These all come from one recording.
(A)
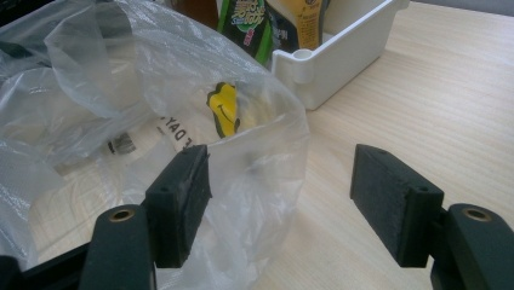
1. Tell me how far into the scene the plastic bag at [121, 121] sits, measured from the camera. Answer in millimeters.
306mm
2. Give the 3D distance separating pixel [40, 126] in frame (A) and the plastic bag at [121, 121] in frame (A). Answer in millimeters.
75mm
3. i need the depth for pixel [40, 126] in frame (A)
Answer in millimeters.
267mm
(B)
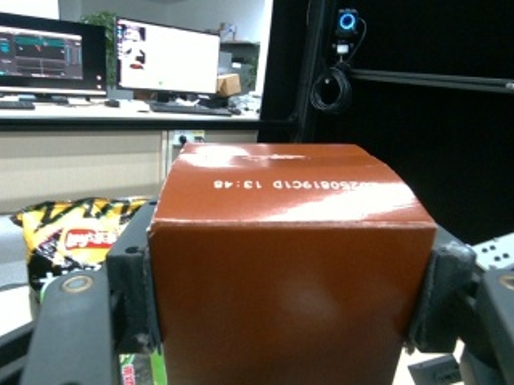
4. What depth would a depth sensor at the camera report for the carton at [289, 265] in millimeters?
72mm
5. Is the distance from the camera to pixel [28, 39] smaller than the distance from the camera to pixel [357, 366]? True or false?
false
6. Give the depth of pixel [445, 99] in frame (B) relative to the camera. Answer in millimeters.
1174mm
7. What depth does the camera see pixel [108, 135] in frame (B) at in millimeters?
1519mm
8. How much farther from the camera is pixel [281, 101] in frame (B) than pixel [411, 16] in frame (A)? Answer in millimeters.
1134mm
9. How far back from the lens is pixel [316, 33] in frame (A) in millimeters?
255mm
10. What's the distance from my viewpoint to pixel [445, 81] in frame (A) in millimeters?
291mm
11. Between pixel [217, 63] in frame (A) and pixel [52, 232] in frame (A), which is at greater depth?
pixel [52, 232] in frame (A)
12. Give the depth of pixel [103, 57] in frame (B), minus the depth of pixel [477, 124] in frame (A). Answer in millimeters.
1507mm
